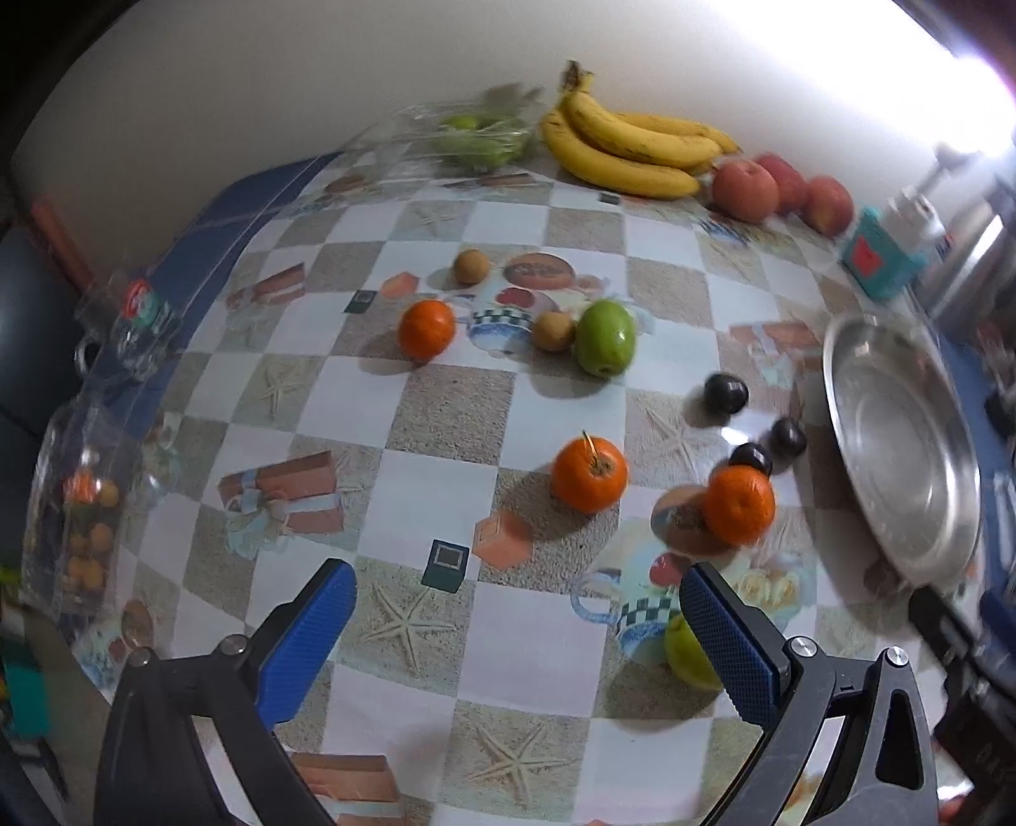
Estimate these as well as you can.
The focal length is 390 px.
1. will need to grip the green fruit seen at <604, 333>, how wide is it
About 3.4 cm.
2. Need to know the nearer one: the small tan fruit seen at <555, 328> or the dark fruit seen at <749, 454>.
The dark fruit.
3. Which is closer: the orange seen at <738, 503>, the green fruit seen at <604, 333>?
The orange.
